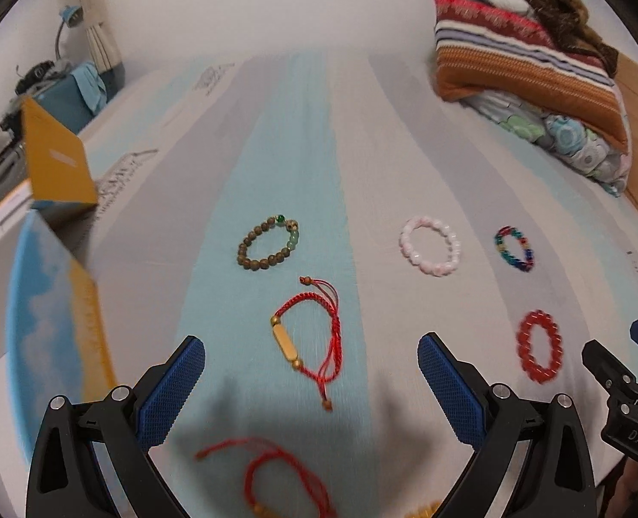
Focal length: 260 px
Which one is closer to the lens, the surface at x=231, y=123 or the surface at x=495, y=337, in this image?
The surface at x=495, y=337.

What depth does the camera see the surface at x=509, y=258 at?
24.3 cm.

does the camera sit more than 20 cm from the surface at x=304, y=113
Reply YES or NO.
YES.

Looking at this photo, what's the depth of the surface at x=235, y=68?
70.2 cm.

